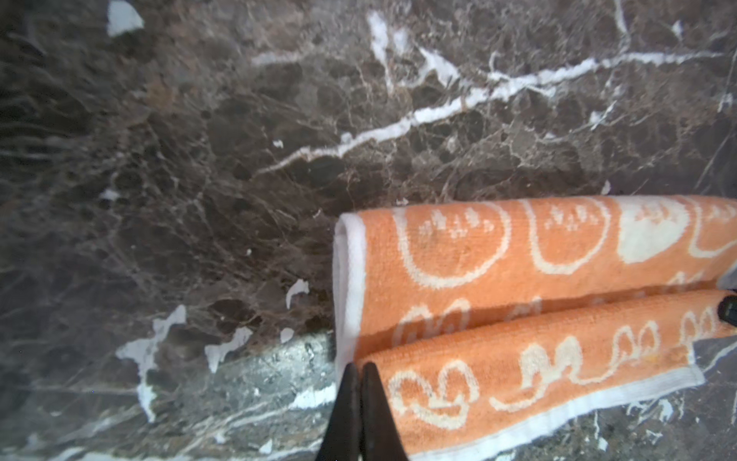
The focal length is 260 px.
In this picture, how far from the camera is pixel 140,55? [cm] 8.3 centimeters.
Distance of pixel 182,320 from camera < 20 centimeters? Yes.
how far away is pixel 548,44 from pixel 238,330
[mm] 186 millimeters.
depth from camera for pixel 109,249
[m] 0.089 meters.
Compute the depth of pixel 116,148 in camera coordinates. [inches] 3.3 inches.
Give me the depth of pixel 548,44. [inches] 4.9 inches.
